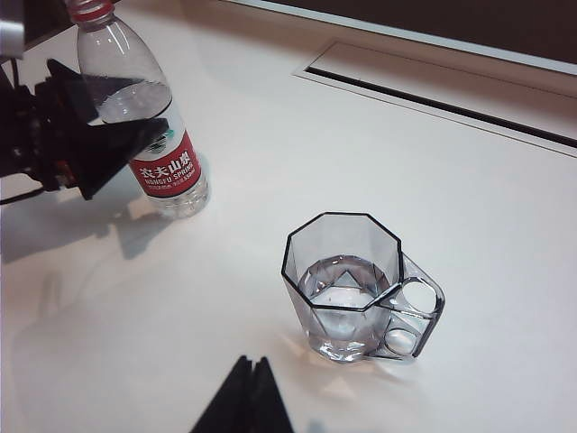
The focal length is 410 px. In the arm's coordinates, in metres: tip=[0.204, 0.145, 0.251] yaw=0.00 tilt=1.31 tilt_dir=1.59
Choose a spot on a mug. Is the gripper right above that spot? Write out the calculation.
Mug: at (348, 290)
Spot straight below the gripper: below the picture
Offset right in the picture: about 0.037 m
Offset up in the picture: about 0.155 m
Picture right, in the arm's axes = (cos(yaw), sin(yaw)) = (cos(0.00), sin(0.00)) = (1.000, 0.000)
Picture up, in the arm's axes = (-sin(yaw), cos(yaw)) = (0.000, 1.000)
Move = offset right * picture right + offset up * picture up = 0.037 * (1.000, 0.000) + 0.155 * (0.000, 1.000) = (0.037, 0.155) m
Target = tip + move = (0.204, 0.145) + (0.037, 0.155) = (0.241, 0.300) m
Distance to move = sqrt(0.037^2 + 0.155^2) = 0.159 m
Lined up (within 0.02 m)? 0.159 >= 0.02, so no
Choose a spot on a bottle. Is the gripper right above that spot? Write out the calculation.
Bottle: at (144, 113)
Spot straight below the gripper: below the picture
Offset right in the picture: about -0.128 m
Offset up in the picture: about 0.259 m
Picture right, in the arm's axes = (cos(yaw), sin(yaw)) = (cos(0.00), sin(0.00)) = (1.000, 0.000)
Picture up, in the arm's axes = (-sin(yaw), cos(yaw)) = (0.000, 1.000)
Move = offset right * picture right + offset up * picture up = -0.128 * (1.000, 0.000) + 0.259 * (0.000, 1.000) = (-0.128, 0.259) m
Target = tip + move = (0.204, 0.145) + (-0.128, 0.259) = (0.076, 0.404) m
Distance to move = sqrt((-0.128)^2 + 0.259^2) = 0.289 m
Lined up (within 0.02 m)? 0.289 >= 0.02, so no
